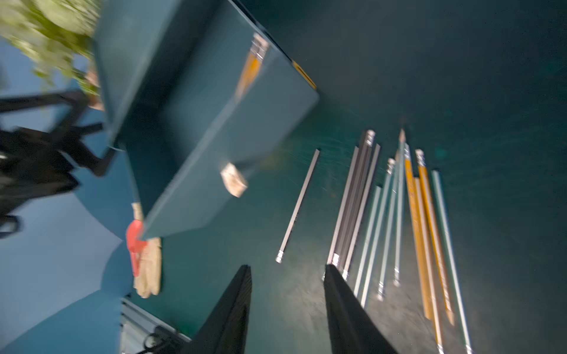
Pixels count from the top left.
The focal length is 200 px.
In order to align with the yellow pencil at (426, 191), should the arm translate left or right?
right
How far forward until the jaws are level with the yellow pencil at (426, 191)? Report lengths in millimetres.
143
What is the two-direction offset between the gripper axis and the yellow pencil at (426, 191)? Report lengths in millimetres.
right 167, then down 41
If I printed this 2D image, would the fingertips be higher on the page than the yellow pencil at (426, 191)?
no
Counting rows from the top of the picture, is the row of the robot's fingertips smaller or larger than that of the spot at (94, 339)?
smaller
